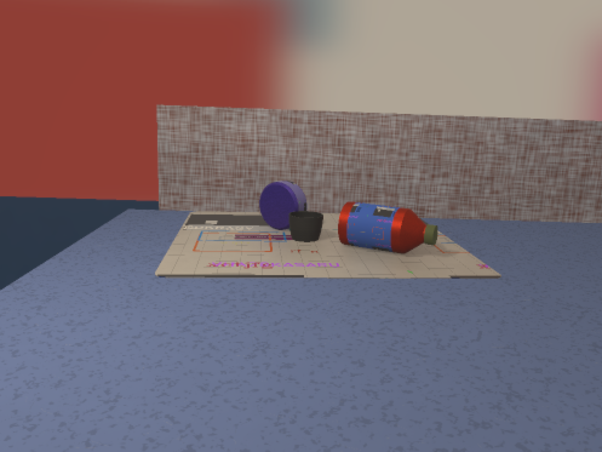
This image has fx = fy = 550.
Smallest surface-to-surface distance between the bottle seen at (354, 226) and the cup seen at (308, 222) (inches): 1.6
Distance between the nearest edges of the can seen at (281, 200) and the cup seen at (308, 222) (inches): 0.3
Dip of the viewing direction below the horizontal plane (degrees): 13
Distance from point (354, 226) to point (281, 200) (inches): 6.6
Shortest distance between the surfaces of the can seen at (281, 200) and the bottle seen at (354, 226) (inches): 3.8
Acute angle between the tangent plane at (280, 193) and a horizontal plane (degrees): 89
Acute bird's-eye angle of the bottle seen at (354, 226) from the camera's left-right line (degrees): 28
